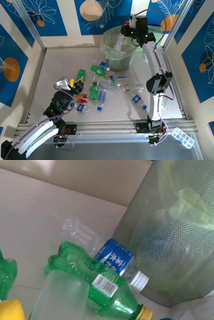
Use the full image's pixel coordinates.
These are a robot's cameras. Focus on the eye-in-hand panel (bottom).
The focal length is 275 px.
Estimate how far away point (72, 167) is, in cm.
63.1
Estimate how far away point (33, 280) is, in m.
0.38
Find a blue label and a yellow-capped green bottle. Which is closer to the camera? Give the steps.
Blue label: at (115, 254), depth ≈ 41.4 cm
Yellow-capped green bottle: at (86, 275), depth ≈ 36.0 cm
Compare the depths: 36.0 < 41.4
Closer: yellow-capped green bottle
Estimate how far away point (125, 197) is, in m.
0.72
